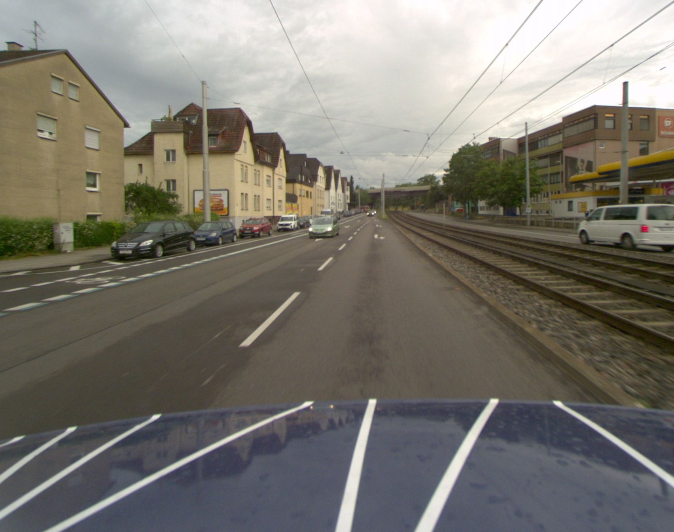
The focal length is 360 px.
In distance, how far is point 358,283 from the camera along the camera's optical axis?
9.04 metres

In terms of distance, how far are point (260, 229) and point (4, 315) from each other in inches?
856

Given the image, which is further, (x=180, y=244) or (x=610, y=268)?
(x=180, y=244)

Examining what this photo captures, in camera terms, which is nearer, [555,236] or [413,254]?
[413,254]

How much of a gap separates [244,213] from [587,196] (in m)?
39.4

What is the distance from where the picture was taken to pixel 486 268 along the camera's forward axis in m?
10.4

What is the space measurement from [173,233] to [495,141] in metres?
70.1

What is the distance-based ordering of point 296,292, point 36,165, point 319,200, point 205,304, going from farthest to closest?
point 319,200
point 36,165
point 296,292
point 205,304

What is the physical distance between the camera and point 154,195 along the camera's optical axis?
2902cm

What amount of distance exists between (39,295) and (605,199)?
152 ft

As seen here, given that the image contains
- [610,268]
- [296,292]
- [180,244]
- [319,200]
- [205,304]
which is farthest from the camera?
[319,200]

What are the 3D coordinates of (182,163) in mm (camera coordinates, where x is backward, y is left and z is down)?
(-38176, 15835, -10750)

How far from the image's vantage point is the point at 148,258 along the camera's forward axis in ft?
51.2

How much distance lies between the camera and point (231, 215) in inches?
1533

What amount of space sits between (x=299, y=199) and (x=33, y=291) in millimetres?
55656

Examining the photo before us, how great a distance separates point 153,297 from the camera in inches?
344

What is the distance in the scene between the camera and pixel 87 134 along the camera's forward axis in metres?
23.3

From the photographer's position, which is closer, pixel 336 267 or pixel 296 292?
pixel 296 292

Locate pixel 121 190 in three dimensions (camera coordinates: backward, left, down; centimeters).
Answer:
(-2635, 1483, -539)

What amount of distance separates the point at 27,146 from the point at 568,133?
63160mm

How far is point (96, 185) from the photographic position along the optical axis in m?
24.4

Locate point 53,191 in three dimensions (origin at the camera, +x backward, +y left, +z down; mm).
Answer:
(-21471, 15622, -4324)

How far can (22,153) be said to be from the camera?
64.3 ft
